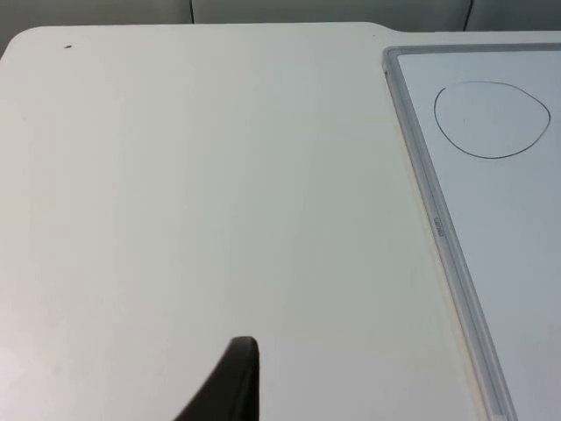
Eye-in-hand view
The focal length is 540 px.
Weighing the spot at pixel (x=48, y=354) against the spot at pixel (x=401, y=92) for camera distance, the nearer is the spot at pixel (x=48, y=354).
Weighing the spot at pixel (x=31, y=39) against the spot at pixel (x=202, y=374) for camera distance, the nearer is the spot at pixel (x=202, y=374).
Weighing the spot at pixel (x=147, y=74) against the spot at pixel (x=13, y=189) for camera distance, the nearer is the spot at pixel (x=13, y=189).
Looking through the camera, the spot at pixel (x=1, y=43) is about 79.4 cm away.
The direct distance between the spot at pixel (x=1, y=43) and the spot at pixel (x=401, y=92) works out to 58.6 cm.
